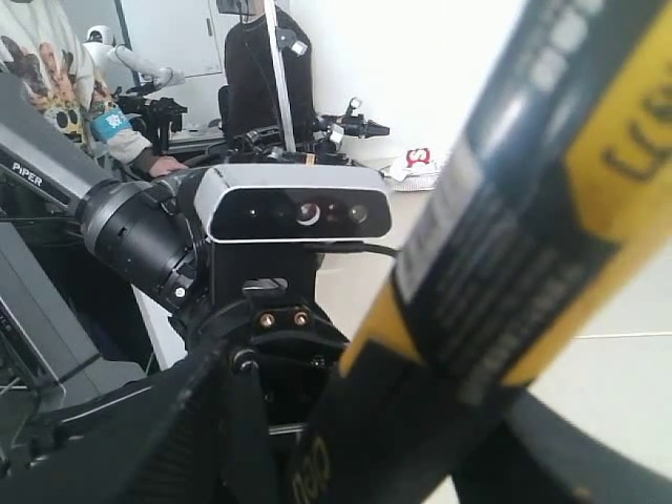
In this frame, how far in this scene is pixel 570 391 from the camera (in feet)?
2.062

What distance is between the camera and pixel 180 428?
8.0 cm

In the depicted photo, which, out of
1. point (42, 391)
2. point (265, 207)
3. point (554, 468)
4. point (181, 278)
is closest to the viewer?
point (554, 468)

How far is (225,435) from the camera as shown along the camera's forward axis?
10.8 centimetres

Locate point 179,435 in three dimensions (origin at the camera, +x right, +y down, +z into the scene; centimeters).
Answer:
(-2.4, 3.1, 7.9)

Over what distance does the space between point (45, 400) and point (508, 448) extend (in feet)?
1.343

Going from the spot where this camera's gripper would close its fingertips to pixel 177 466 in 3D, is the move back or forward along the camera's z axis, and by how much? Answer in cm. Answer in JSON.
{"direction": "back", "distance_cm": 4.1}

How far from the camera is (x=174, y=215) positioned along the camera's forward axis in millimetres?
310

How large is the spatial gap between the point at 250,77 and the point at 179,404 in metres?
1.835

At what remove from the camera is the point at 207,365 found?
9.9cm

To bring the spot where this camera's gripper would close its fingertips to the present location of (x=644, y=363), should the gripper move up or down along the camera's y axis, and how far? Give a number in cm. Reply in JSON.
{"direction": "down", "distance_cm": 13.2}

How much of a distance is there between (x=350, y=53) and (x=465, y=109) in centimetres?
41.2

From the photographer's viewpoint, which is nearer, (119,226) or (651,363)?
(119,226)

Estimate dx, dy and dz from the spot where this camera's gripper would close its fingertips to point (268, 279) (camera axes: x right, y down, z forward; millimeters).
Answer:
(-31, -12, 110)

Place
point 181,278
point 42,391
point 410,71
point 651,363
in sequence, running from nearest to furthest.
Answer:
point 181,278, point 42,391, point 651,363, point 410,71

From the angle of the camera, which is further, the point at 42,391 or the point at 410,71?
the point at 410,71

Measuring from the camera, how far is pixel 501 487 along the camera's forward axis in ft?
0.263

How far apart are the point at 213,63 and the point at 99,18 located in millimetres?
856

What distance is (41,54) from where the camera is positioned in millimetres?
1227

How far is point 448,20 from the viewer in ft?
4.936

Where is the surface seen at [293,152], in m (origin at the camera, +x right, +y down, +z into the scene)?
(-0.086, -0.166, 1.093)

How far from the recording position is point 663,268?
2.837 ft

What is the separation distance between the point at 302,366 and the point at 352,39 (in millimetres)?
1601

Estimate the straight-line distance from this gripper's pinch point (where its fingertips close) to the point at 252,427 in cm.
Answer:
4.6

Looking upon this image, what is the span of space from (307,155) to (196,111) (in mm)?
2890

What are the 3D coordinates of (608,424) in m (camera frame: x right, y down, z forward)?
(0.300, 0.212, 0.572)

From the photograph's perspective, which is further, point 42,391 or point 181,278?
point 42,391
